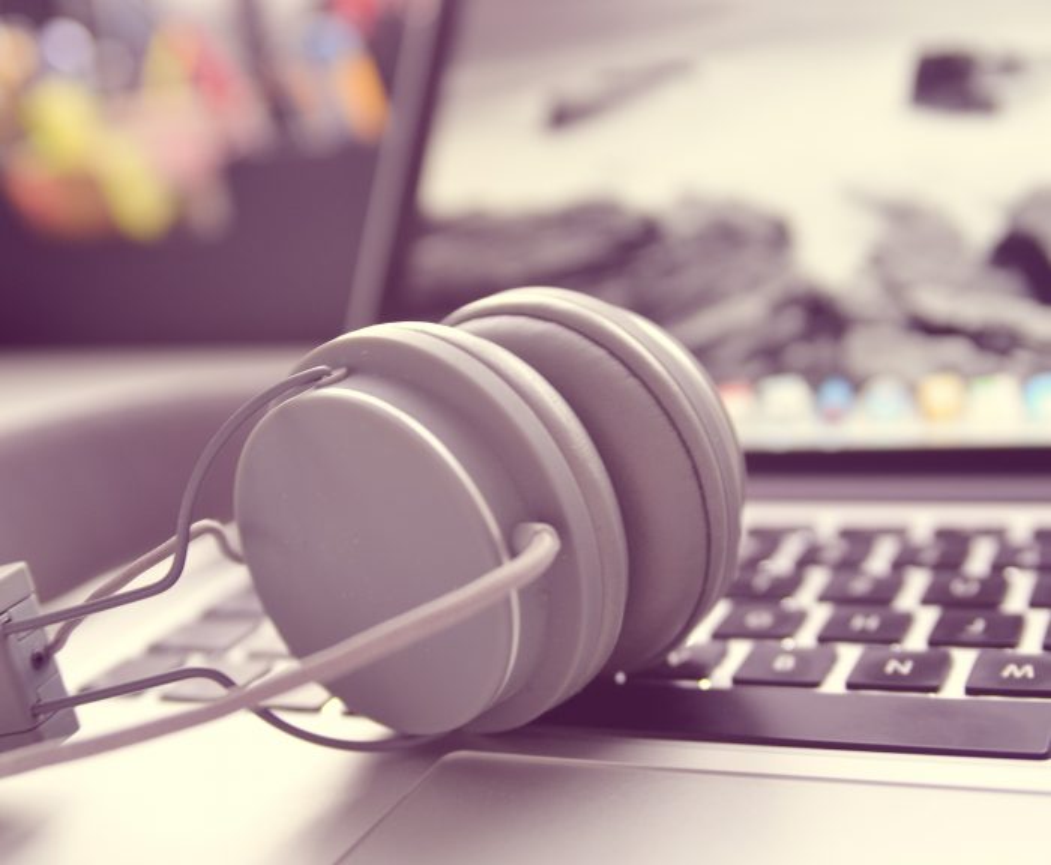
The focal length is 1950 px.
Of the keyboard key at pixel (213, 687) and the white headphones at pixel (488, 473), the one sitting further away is the keyboard key.
